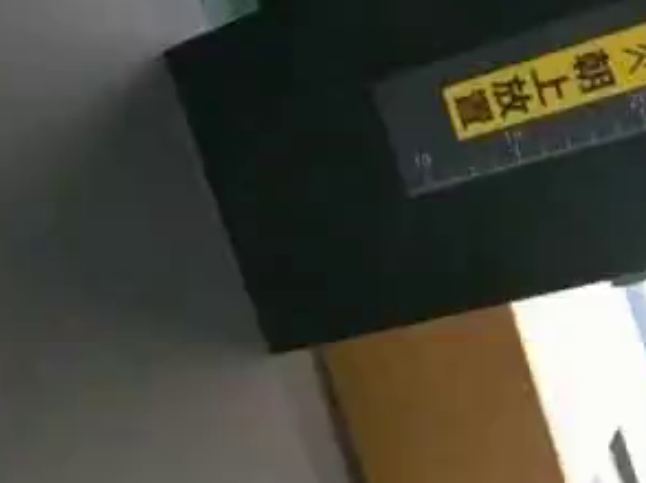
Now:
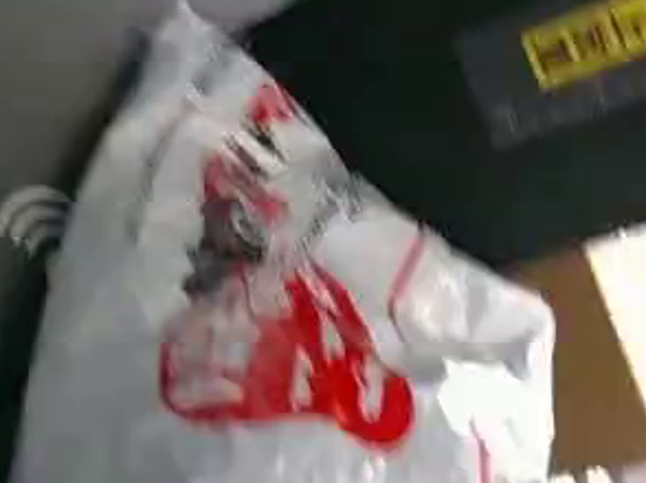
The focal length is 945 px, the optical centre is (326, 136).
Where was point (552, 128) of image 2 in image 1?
[467, 180]
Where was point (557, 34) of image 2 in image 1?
[477, 85]
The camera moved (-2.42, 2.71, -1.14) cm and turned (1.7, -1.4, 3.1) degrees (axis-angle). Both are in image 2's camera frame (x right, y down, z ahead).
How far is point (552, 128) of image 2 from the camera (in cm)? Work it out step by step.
Match in image 1: (467, 180)
Lens distortion: small
Without the rotation = (467, 180) rotated by (-1.7, 1.4, -3.1) degrees = (494, 200)
Parallax in y = 200 - 128 = 72 px
Pixels from centre = 200 - 136 = 64 px
Depth = (focal length * move down - pixels from centre * move ahead) / parallax = (945 * 2.71 - 64 * (-1.14)) / 72 = (2560.95 - (-72.96)) / 72 = 2633.91 / 72 = 36.6 cm
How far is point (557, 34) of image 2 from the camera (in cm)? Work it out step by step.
Match in image 1: (477, 85)
Lens distortion: small
Without the rotation = (477, 85) rotated by (-1.7, 1.4, -3.1) degrees = (498, 104)
Parallax in y = 104 - 34 = 70 px
Pixels from centre = 104 - 136 = -32 px
Depth = (focal length * move down - pixels from centre * move ahead) / parallax = (945 * 2.71 - (-32) * (-1.14)) / 70 = (2560.95 - 36.48) / 70 = 2524.47 / 70 = 36.1 cm
